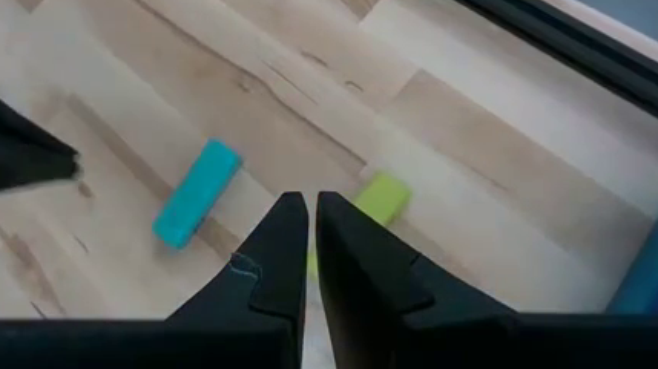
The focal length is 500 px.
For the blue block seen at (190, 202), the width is 27 millimetres.
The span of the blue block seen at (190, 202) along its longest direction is 76 millimetres.
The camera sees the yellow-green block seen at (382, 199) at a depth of 306 millimetres.
